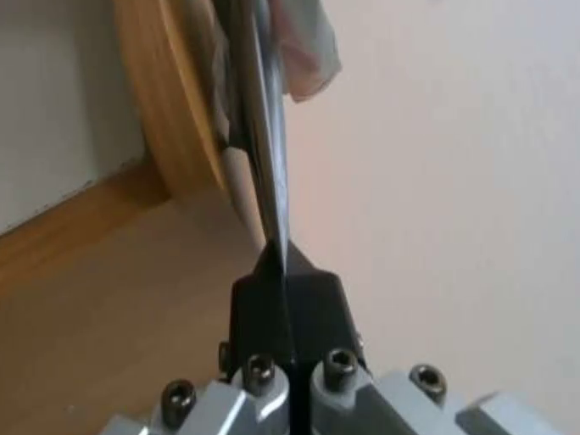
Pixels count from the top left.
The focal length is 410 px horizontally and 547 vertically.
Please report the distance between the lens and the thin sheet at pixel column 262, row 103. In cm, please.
about 11.1 centimeters
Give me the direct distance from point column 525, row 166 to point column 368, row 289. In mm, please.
about 179 millimeters
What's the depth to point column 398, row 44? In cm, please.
about 47.6 centimeters
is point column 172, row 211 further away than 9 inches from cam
no
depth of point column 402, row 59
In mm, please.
about 471 millimeters
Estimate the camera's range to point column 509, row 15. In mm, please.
about 467 millimeters
